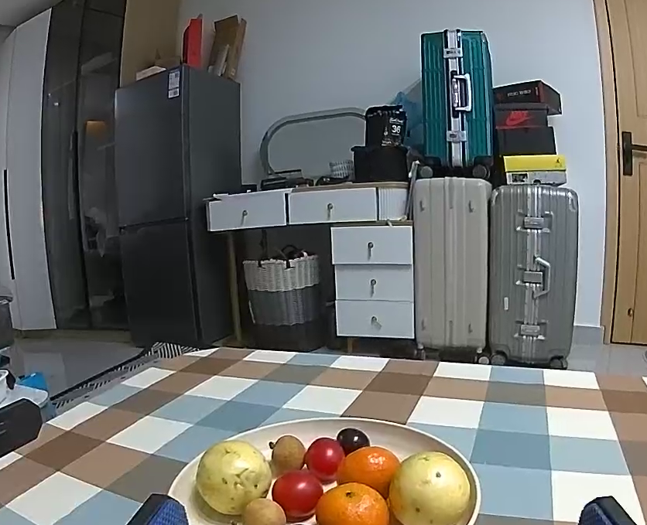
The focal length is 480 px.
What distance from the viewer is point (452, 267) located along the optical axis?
1.99 metres

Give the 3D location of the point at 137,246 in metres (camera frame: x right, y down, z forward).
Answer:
(-0.986, -0.123, 2.397)

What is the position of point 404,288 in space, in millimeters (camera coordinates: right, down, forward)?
(354, 113, 2069)

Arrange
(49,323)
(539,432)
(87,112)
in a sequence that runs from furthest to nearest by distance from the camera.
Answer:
(49,323) > (87,112) > (539,432)

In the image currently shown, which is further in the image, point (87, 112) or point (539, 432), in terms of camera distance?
point (87, 112)

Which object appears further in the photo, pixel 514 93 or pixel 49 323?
pixel 49 323

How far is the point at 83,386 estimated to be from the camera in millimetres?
1978

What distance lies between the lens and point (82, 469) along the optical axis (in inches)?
13.14

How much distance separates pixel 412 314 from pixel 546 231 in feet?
2.26

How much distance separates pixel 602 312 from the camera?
2331 millimetres

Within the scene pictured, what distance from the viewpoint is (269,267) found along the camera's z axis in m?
2.19

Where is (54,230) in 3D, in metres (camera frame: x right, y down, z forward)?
(-1.771, -0.304, 2.784)

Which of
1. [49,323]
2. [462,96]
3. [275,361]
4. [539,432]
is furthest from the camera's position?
[49,323]

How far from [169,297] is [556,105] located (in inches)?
85.50

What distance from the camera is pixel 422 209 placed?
2.00 meters

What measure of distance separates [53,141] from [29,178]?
1.113ft

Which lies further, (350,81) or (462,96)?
(350,81)

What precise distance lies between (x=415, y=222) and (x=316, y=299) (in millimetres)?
619

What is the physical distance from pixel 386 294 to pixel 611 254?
132.0cm

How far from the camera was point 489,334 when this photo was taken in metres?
2.00

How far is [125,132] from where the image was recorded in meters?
2.32

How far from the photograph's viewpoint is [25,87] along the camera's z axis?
2.74 meters

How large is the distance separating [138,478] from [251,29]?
285.6cm
